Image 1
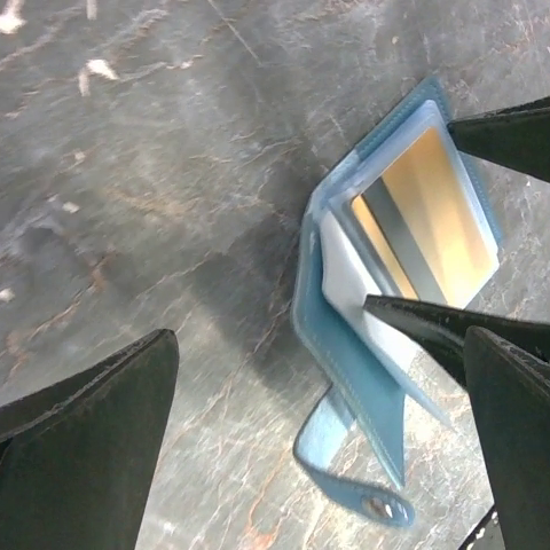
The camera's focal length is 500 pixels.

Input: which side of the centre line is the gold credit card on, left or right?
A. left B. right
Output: B. right
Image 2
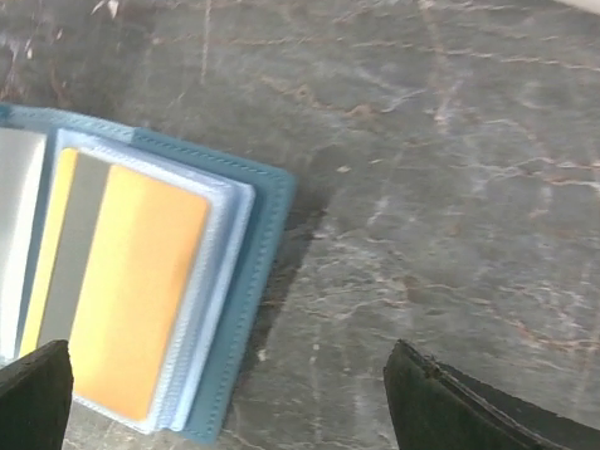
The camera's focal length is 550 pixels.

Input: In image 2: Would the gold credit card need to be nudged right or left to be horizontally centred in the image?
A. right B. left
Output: A. right
